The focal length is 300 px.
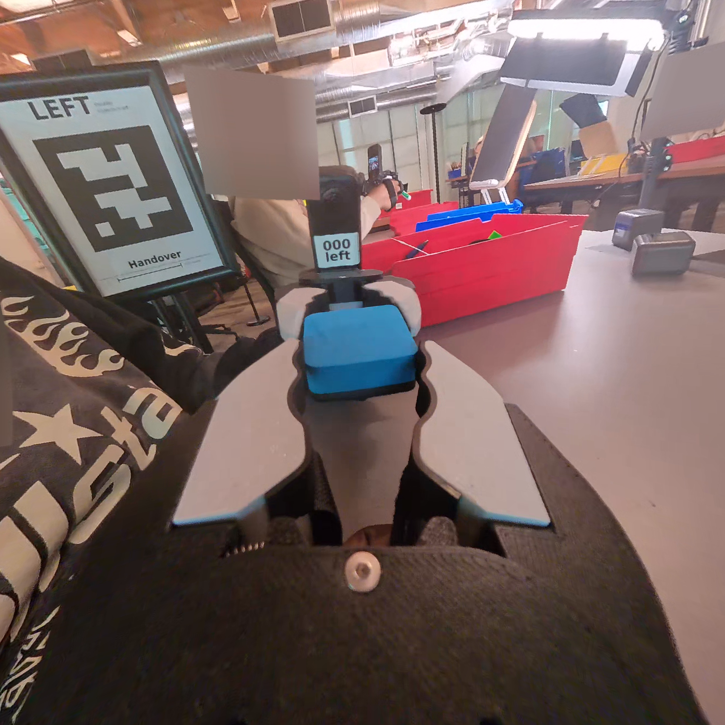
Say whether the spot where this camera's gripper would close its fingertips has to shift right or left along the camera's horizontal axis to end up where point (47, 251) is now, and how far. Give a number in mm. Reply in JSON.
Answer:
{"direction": "left", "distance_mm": 3827}

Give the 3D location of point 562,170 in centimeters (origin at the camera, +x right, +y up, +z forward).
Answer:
(244.6, 234.4, 371.4)

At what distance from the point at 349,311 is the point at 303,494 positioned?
0.104 m

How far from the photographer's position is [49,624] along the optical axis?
0.563 feet

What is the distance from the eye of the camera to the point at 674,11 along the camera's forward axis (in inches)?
21.52

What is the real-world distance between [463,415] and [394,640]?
5.6cm

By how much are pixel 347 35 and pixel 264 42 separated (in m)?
0.964

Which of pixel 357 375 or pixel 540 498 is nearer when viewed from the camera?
pixel 540 498

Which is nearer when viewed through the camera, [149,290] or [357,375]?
[357,375]

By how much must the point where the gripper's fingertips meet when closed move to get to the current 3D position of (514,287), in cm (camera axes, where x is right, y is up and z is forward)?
(21.9, 10.0, 29.2)

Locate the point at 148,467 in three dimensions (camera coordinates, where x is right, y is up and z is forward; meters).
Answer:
(-0.050, -0.025, 0.071)

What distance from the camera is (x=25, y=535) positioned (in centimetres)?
18.0

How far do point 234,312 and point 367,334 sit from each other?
380.7 centimetres

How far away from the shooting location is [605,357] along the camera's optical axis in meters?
0.303

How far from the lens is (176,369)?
38.3cm

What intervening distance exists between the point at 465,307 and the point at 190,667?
1.470 feet

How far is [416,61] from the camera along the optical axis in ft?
16.344

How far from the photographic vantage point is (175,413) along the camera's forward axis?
311 mm

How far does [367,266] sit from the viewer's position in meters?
0.576

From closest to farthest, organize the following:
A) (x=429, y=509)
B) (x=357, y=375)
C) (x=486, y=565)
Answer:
1. (x=486, y=565)
2. (x=429, y=509)
3. (x=357, y=375)

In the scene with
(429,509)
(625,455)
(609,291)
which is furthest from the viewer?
(609,291)

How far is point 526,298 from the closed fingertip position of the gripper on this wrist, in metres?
0.405

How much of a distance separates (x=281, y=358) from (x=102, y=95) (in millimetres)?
603

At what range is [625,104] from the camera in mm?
3849

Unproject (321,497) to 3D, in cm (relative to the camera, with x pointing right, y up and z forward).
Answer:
(-2.9, -9.4, 21.0)

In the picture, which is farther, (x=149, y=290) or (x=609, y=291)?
(x=149, y=290)

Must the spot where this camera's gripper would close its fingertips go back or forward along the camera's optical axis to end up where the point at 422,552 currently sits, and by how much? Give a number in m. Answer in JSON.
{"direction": "back", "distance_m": 0.092}
